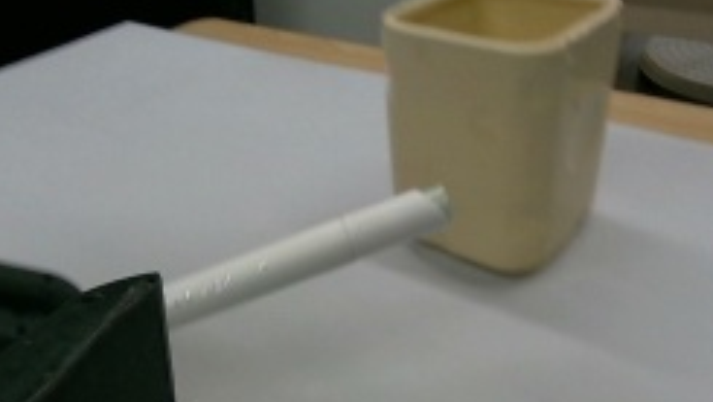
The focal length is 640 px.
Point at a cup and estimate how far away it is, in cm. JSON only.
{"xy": [478, 53], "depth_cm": 23.1}
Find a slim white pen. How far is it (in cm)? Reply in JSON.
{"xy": [379, 225], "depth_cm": 17.5}
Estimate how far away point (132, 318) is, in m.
0.08
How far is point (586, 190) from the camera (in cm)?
29.8
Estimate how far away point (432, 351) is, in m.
0.26
